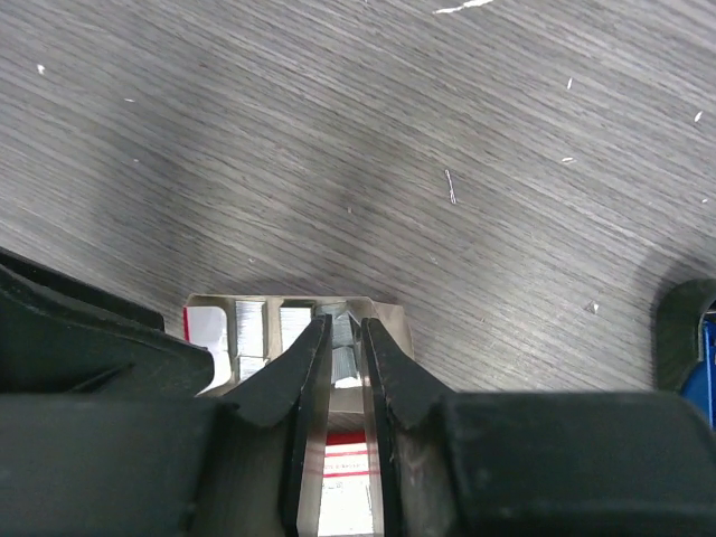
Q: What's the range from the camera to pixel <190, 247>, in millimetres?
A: 172 millimetres
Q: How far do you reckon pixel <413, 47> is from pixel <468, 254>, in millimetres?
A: 74 millimetres
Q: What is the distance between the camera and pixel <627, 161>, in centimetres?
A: 14.9 centimetres
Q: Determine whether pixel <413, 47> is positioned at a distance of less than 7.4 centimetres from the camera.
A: no
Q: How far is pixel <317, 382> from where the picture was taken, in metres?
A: 0.093 metres
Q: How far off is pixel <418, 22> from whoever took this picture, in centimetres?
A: 14.7 centimetres
